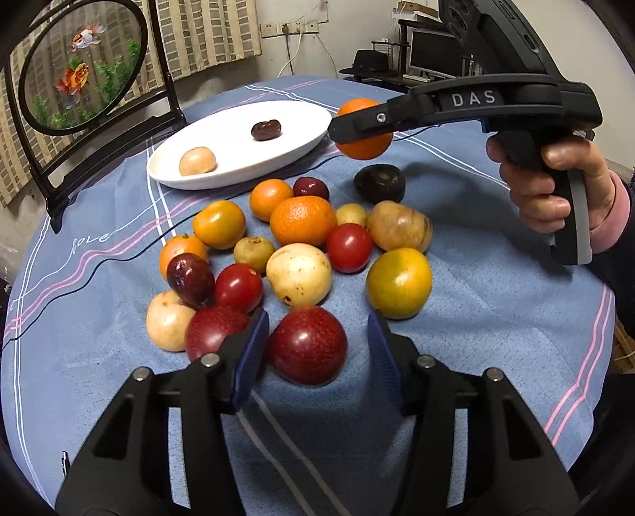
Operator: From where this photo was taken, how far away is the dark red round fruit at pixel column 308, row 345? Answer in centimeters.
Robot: 9.8 centimetres.
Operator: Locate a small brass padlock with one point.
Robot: Not in frame.
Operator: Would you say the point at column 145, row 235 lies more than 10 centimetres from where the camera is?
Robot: Yes.
